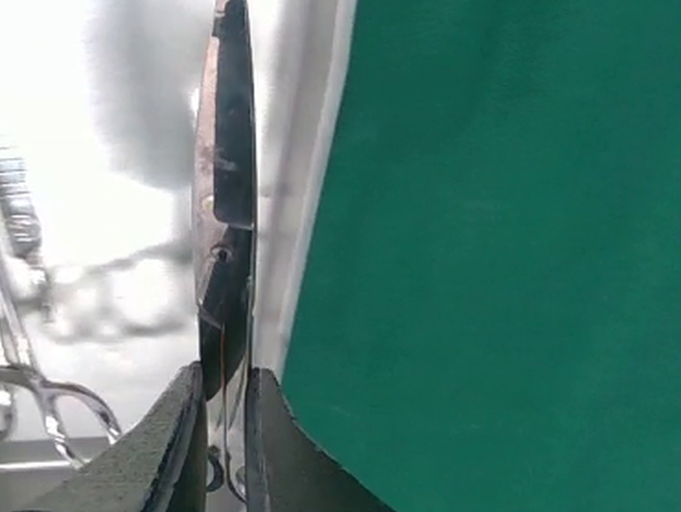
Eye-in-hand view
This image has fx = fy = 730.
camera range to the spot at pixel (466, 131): 19.6 cm.
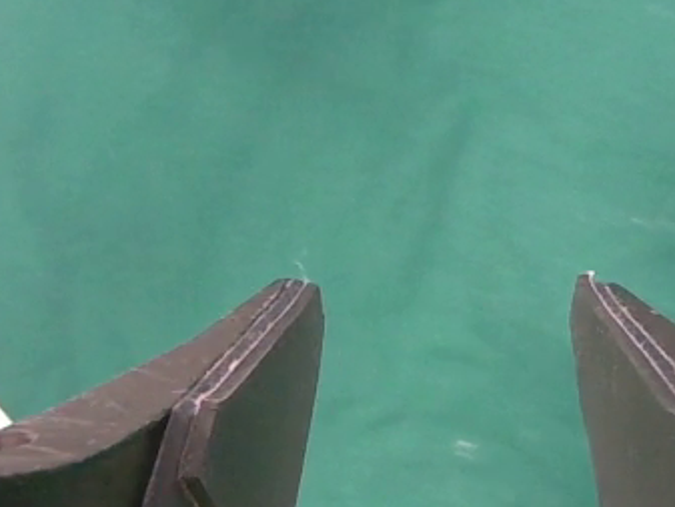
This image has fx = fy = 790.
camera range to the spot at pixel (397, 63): 34.3 cm.
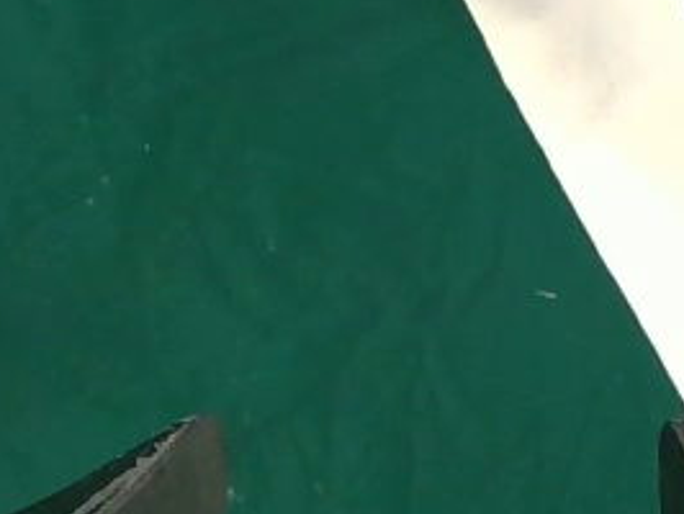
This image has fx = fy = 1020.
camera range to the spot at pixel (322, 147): 43.5 cm.
